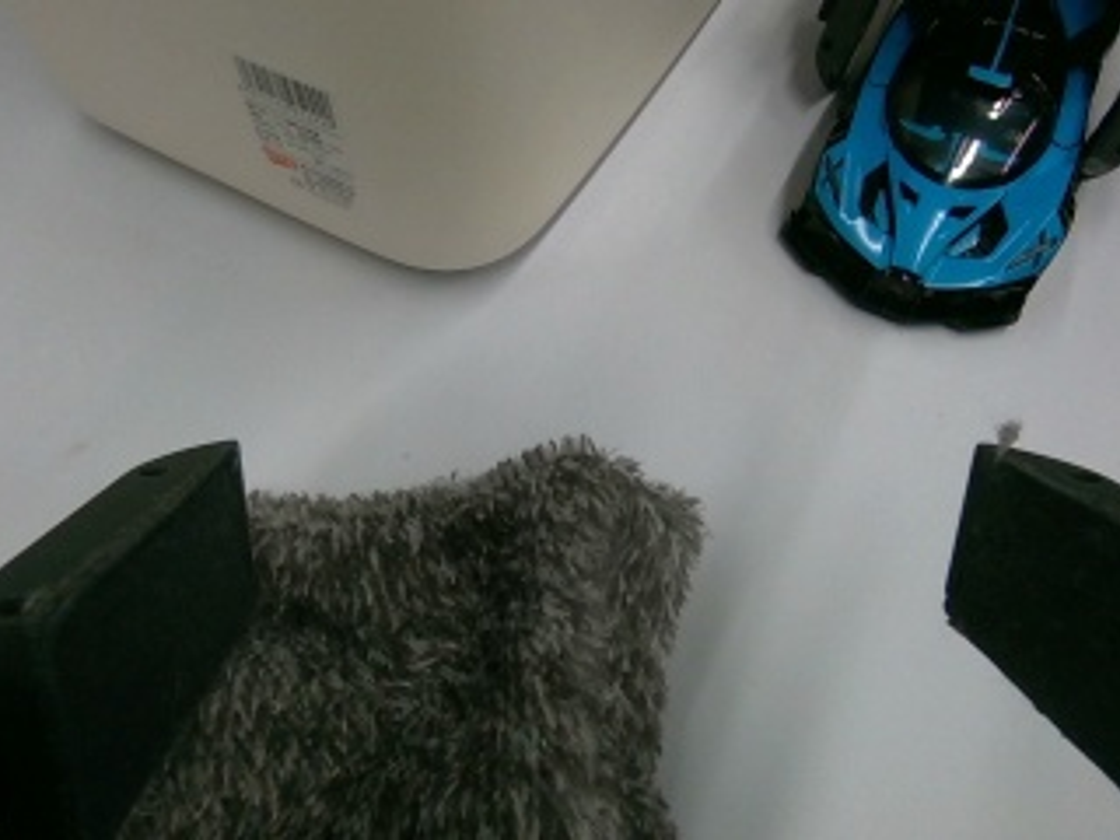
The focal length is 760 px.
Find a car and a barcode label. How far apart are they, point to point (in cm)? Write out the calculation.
Car: at (932, 218), depth ≈ 20.0 cm
Barcode label: at (267, 82), depth ≈ 16.5 cm
Gap in the image plane ≈ 16.5 cm
Depth gap = 20.0 - 16.5 = 3.5 cm
Total distance = √(gap in the image plane² + depth gap²) = √(16.5² + 3.5²) = 16.9 cm
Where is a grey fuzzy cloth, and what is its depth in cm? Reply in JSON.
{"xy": [432, 708], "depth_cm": 12.8}
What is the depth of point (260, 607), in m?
0.135
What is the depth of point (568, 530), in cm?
12.6
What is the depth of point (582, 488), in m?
0.131
